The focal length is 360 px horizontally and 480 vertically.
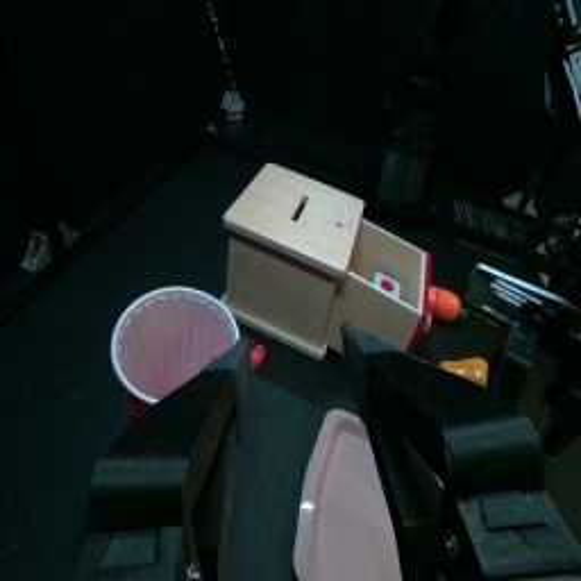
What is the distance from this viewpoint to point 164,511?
5.9 cm

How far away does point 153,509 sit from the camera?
0.059 metres

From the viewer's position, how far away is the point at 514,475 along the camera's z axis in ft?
0.201

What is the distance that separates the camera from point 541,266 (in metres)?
0.754

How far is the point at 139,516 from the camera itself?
5.9 centimetres

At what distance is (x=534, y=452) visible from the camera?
0.061 m

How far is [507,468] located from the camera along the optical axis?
2.41 inches
